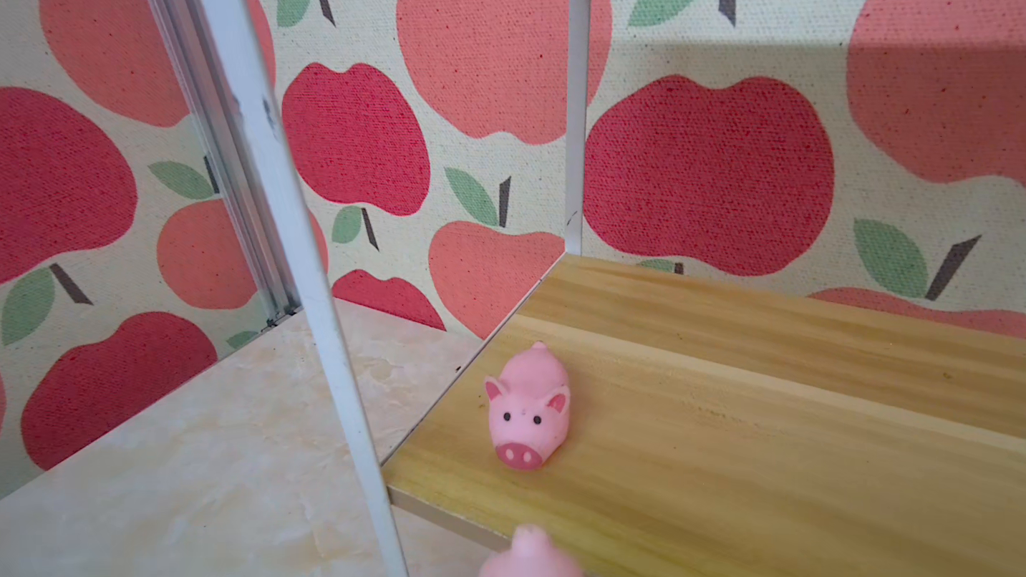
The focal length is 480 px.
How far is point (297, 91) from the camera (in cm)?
48.6
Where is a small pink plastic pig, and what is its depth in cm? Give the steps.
Location: (530, 394)
Edges: (523, 351), (536, 468)
Span in pixels = √((536 - 523)² + (468 - 351)²) = 118 px
Real span ≈ 4.4 cm
Depth = focal length × real span / span in pixels = 480 × 4.4 / 118 = 17.9 cm
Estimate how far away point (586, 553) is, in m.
0.157
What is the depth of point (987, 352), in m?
0.229
